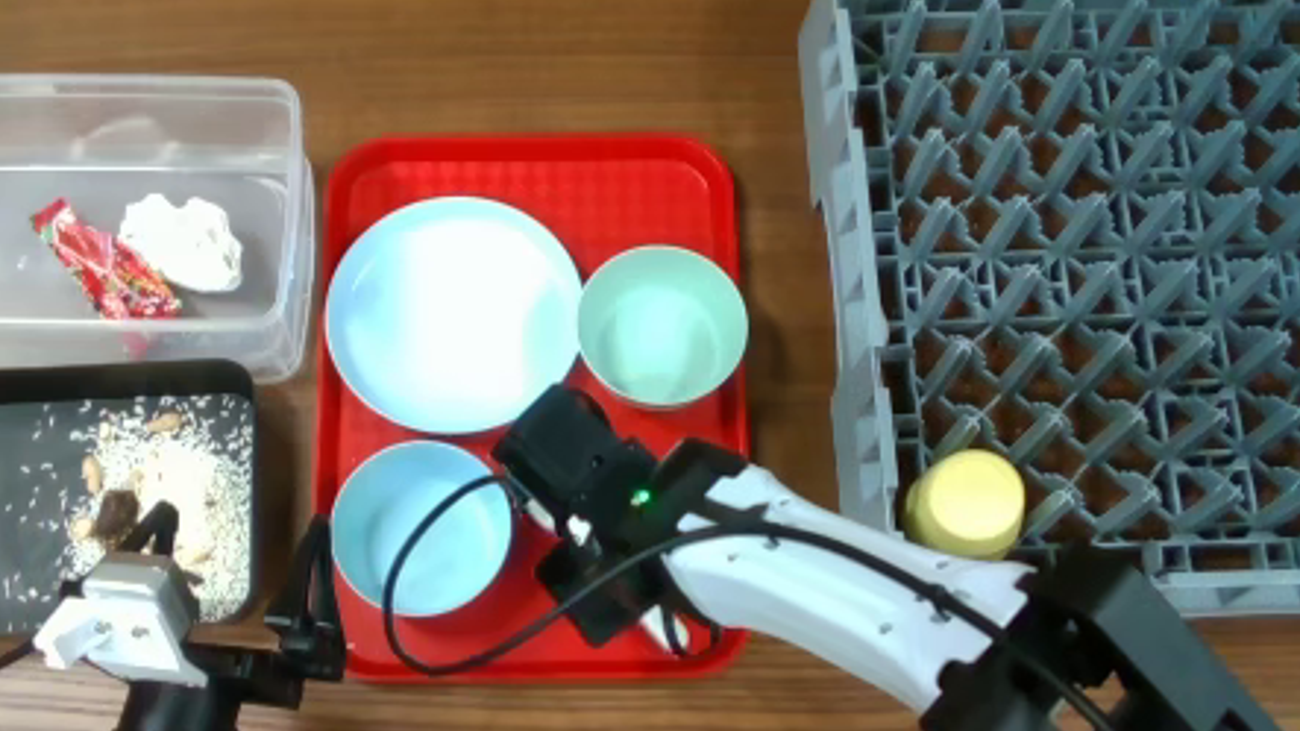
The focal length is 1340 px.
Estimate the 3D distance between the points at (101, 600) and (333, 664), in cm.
12.8
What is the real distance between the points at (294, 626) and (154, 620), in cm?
7.9
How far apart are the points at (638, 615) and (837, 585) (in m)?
0.28
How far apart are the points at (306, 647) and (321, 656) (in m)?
0.01
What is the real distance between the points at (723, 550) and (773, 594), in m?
0.03
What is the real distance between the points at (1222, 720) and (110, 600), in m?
0.54
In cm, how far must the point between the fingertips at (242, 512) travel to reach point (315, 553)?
6.0
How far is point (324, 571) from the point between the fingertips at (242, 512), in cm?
6.1
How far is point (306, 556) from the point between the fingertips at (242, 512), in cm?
6.4
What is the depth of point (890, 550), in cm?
53.4
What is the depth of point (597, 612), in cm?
80.7
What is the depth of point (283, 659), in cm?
71.9
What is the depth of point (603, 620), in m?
0.81
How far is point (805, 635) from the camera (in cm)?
57.3
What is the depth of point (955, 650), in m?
0.48
